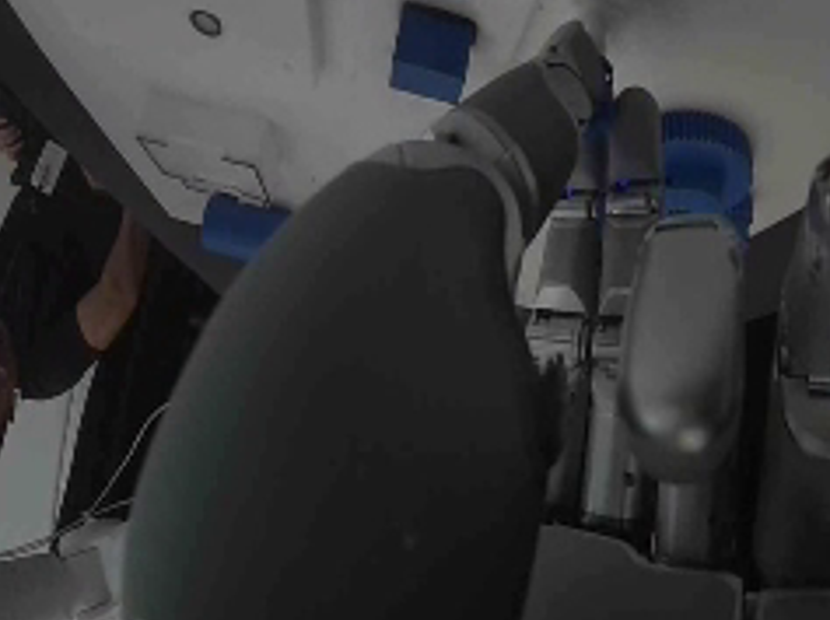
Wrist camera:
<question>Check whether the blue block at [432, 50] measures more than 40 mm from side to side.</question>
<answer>No.</answer>
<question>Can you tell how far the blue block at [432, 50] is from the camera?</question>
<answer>Approximately 126 mm.</answer>
